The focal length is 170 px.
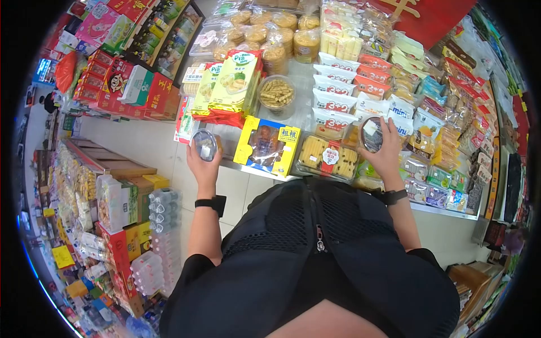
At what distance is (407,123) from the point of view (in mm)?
481

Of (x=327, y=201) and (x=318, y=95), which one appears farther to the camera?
(x=318, y=95)

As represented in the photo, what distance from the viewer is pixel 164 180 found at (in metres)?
1.374

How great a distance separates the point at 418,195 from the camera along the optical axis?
1.637 ft

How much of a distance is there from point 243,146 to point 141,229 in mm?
1322

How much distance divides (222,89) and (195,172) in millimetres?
255

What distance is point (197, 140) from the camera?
51.0 cm

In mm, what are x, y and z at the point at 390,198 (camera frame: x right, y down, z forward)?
(295, 82, 368)

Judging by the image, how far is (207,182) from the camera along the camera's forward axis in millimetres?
456

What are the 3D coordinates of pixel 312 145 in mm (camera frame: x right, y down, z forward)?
(112, -65, 527)

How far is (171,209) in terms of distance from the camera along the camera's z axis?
125.7 cm

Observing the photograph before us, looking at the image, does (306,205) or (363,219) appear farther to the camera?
(306,205)

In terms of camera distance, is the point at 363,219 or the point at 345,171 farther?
the point at 345,171

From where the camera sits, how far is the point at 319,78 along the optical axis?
470 millimetres

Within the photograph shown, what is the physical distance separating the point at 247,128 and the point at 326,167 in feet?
0.865

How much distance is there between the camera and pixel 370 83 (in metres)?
0.459

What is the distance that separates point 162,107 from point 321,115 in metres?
1.394

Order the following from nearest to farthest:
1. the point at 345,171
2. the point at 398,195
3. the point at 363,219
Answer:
the point at 363,219 → the point at 398,195 → the point at 345,171

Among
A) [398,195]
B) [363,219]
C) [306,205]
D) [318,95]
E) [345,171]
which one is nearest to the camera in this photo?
[363,219]

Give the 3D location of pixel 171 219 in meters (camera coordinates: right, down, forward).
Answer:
(-0.902, 0.458, 1.248)

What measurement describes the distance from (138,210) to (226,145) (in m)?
1.067

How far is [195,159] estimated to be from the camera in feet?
1.544

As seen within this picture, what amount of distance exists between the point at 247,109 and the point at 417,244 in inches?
23.79
